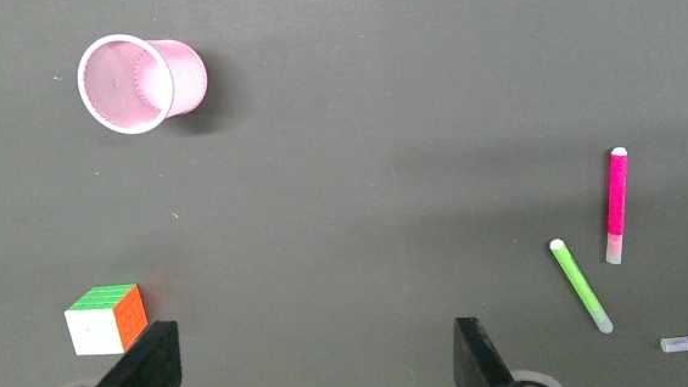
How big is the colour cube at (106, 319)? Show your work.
Actual size ~ 8.9 cm
Endpoints: (98, 286), (115, 354)
Apparent size = sqrt((115 - 98)**2 + (354 - 286)**2) = 70 px
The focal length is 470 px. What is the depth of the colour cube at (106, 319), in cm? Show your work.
Distance from the camera = focal length * actual size / apparent size = 470 * 8.9 / 70 = 59.8 cm
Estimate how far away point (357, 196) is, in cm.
54.0
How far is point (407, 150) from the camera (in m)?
0.520
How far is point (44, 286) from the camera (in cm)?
60.9
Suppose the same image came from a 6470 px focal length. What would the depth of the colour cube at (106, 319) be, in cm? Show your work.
Distance from the camera = focal length * actual size / apparent size = 6470 * 8.9 / 70 = 822.6 cm
